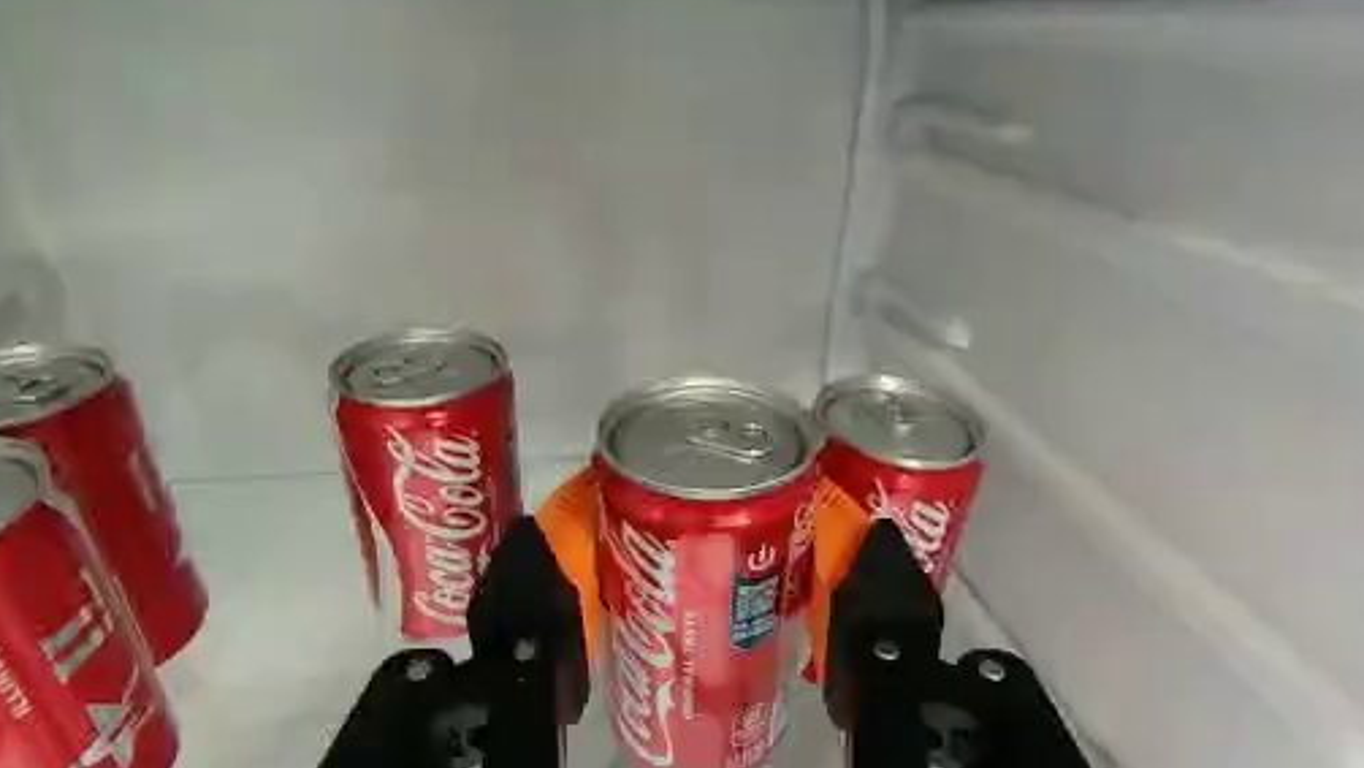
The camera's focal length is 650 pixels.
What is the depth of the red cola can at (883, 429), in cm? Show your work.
Actual size ≈ 5.8 cm
Opposite edges: (837, 383), (965, 511)
Size in the image = √((965 − 837)² + (511 − 383)²) = 181 px
Distance = focal length × actual size ÷ size in the image = 650 × 5.8 ÷ 181 = 20.8 cm
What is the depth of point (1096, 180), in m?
0.211
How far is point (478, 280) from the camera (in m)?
0.339
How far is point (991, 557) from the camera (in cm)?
26.2
